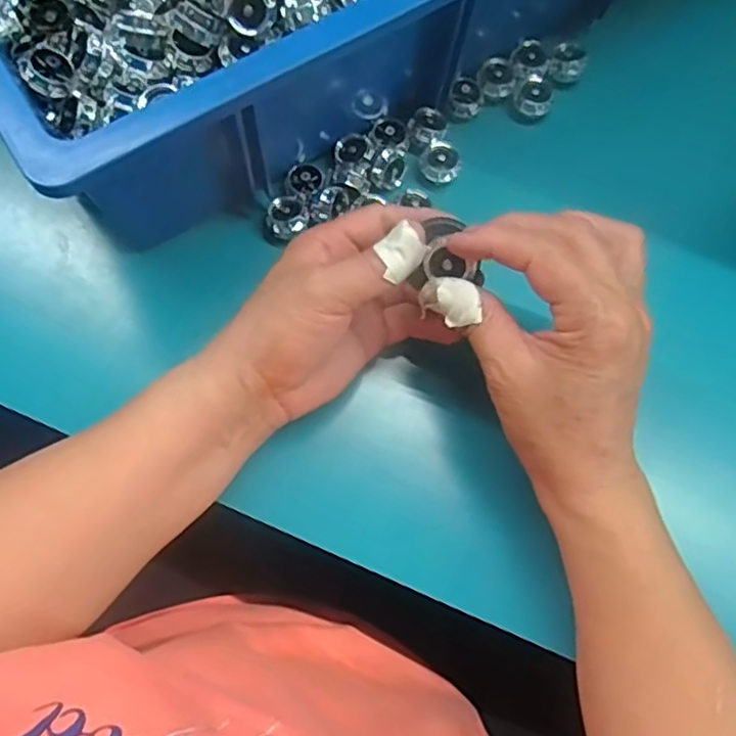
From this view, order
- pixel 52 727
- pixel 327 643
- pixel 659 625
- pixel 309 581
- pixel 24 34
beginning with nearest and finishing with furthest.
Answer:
pixel 52 727, pixel 659 625, pixel 24 34, pixel 327 643, pixel 309 581

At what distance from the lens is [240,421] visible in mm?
310

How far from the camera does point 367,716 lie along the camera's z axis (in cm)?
31.0

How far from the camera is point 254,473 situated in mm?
339

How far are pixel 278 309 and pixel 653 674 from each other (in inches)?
8.62

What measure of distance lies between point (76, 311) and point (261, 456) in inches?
5.48

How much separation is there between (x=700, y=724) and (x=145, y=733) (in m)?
0.209

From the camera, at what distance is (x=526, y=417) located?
0.935 ft

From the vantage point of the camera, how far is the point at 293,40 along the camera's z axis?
297 millimetres

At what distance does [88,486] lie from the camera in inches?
11.38

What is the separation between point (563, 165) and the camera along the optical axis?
1.451 ft

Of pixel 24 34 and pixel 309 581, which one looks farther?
pixel 309 581

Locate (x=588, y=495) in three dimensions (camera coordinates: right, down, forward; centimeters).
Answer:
(9.3, 5.4, 28.0)

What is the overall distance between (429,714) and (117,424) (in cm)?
21.8

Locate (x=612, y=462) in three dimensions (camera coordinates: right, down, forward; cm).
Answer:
(10.5, 4.0, 28.3)

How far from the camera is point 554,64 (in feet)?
1.397

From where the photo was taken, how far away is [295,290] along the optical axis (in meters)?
0.295

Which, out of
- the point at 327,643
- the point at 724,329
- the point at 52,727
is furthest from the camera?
the point at 724,329

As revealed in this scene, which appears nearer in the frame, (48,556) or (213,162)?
(48,556)

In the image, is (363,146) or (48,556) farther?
(363,146)

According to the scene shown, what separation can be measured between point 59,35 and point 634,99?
35.0cm

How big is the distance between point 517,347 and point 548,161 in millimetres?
207

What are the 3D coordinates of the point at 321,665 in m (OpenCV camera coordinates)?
(-0.025, 0.161, 0.357)
